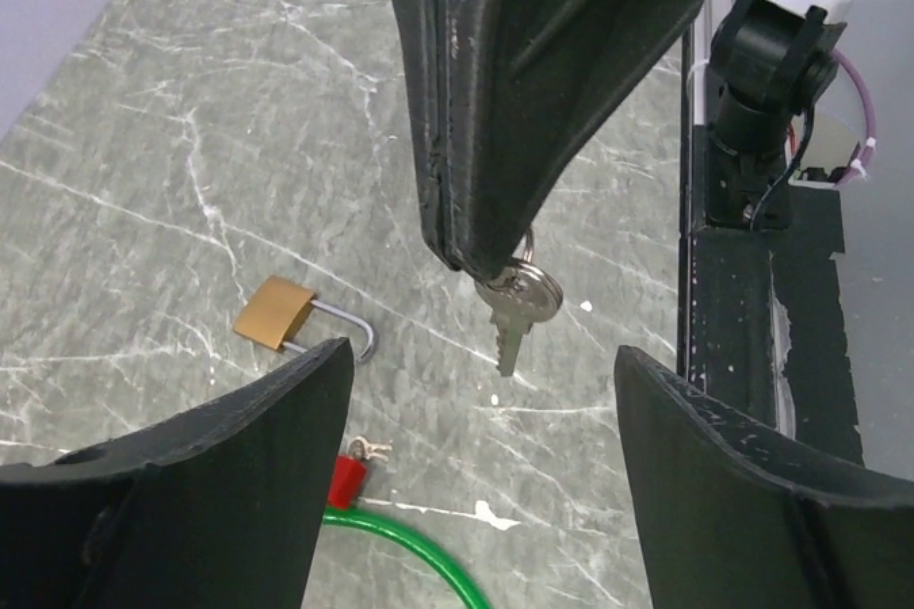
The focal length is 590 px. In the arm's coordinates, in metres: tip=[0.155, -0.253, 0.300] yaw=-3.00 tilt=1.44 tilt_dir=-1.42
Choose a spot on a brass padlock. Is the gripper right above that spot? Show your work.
Brass padlock: pixel (275, 311)
Going straight down, the gripper lands at: (483, 356)
Gap right in the image ≈ -0.206 m
Gap up in the image ≈ 0.168 m
Image right, in the arm's axes = (cos(yaw), sin(yaw)) = (cos(-3.00), sin(-3.00)) = (-0.990, -0.141)
Image up, in the arm's axes = (-sin(yaw), cos(yaw)) = (0.141, -0.990)
Move = gap right × image right + gap up × image up = -0.206 × (-0.990, -0.141) + 0.168 × (0.141, -0.990) = (0.228, -0.137) m
Goal = tip + move = (0.155, -0.253) + (0.228, -0.137) = (0.383, -0.390) m
Distance to move = √(0.228² + (-0.137)²) = 0.266 m
Lined up (within 0.02 m)? 0.266 ≥ 0.02, so no
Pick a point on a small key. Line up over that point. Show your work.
Small key: pixel (523, 297)
Going straight down, the gripper lands at: (483, 356)
Gap right in the image ≈ 0.012 m
Gap up in the image ≈ 0.000 m
Image right, in the arm's axes = (cos(yaw), sin(yaw)) = (cos(-3.00), sin(-3.00)) = (-0.990, -0.141)
Image up, in the arm's axes = (-sin(yaw), cos(yaw)) = (0.141, -0.990)
Move = gap right × image right + gap up × image up = 0.012 × (-0.990, -0.141) + 0.000 × (0.141, -0.990) = (-0.012, -0.002) m
Goal = tip + move = (0.155, -0.253) + (-0.012, -0.002) = (0.143, -0.255) m
Distance to move = √((-0.012)² + (-0.002)²) = 0.012 m
Lined up before the move (within 0.02 m)? 0.012 < 0.02, so yes
